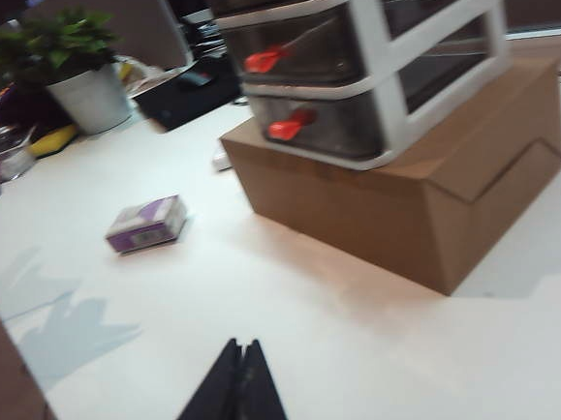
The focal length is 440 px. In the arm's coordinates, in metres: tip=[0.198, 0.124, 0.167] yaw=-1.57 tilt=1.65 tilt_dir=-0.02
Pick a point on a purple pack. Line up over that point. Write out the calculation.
Purple pack: pixel (147, 223)
Spot straight below the gripper: below the image
Error right in the image ≈ -0.186 m
Error up in the image ≈ 0.325 m
Image right, in the arm's axes = (cos(yaw), sin(yaw)) = (cos(-1.57), sin(-1.57)) = (0.001, -1.000)
Image up, in the arm's axes = (-sin(yaw), cos(yaw)) = (1.000, 0.001)
Move = error right × image right + error up × image up = -0.186 × (0.001, -1.000) + 0.325 × (1.000, 0.001) = (0.325, 0.186) m
Goal = tip + move = (0.198, 0.124) + (0.325, 0.186) = (0.523, 0.310) m
Distance to move = √(0.325² + 0.186²) = 0.374 m
Lined up to begin with (within 0.02 m)? 0.374 ≥ 0.02, so no
